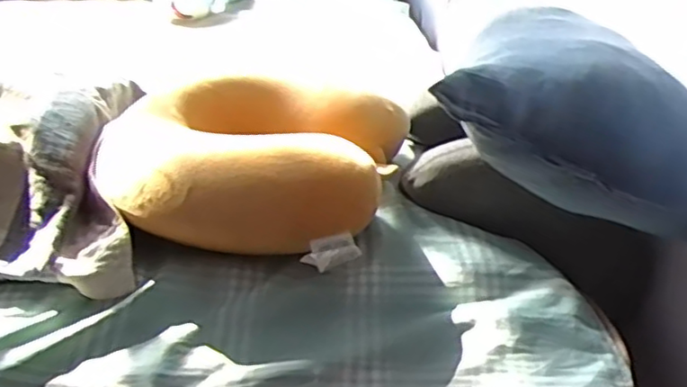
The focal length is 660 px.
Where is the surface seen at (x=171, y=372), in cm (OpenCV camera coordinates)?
(-12.1, 12.6, 46.2)

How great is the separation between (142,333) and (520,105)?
315mm

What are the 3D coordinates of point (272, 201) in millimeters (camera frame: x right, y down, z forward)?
(-57, 6, 528)

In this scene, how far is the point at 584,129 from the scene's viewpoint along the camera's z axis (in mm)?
428

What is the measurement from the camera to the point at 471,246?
563 millimetres

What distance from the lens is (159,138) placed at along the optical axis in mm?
589

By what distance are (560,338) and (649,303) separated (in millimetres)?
178

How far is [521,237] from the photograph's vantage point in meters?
0.606

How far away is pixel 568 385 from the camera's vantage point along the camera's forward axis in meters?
0.468

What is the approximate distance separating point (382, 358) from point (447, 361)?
4.8 cm

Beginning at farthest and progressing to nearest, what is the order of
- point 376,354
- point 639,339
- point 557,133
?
point 639,339, point 376,354, point 557,133

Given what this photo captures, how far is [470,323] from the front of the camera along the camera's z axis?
502mm

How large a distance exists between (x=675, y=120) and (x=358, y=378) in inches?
11.24

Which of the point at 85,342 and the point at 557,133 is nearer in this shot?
the point at 557,133

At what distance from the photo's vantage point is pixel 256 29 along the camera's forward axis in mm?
1344

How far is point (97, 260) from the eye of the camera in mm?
516

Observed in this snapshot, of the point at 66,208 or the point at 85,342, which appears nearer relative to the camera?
the point at 85,342

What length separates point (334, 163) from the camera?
1.720 ft

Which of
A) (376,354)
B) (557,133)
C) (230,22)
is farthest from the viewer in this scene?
(230,22)

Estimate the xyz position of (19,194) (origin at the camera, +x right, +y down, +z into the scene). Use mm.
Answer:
(-270, 1, 548)

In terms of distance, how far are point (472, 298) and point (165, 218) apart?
9.99 inches

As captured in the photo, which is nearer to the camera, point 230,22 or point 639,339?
point 639,339

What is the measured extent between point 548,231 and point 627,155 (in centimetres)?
16.9
